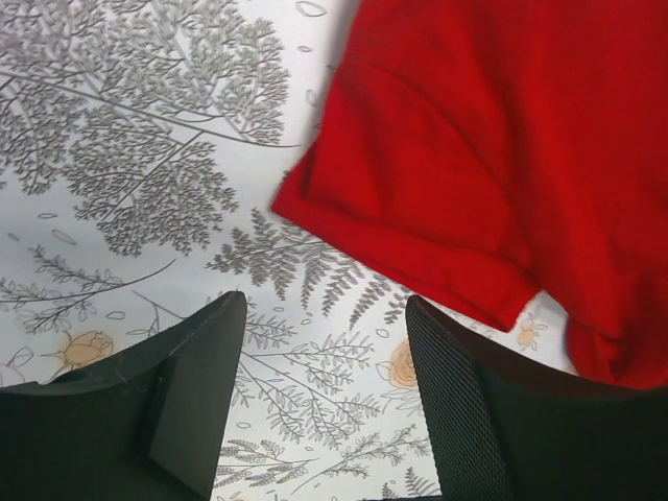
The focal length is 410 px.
Can you tell me whether point 334,458 or point 168,52 is closer to the camera?
Answer:
point 168,52
Let me know how far beyond point 75,126 point 601,294 sits along the viewing direction.
Answer:
10 centimeters
What's nearer the camera in this picture, point 517,217 or point 100,67?
Answer:
point 100,67
Compute the norm of the vector from point 100,67 to point 168,52.
Answer:
2 centimeters
What's the range from the camera to point 119,201?
Answer:
16 centimeters
Please estimate how far point 601,294 lies from point 517,217.
Answer:
9 centimeters
Measure the straight-line distance from point 119,201 to point 334,458.
Answer:
19 centimeters
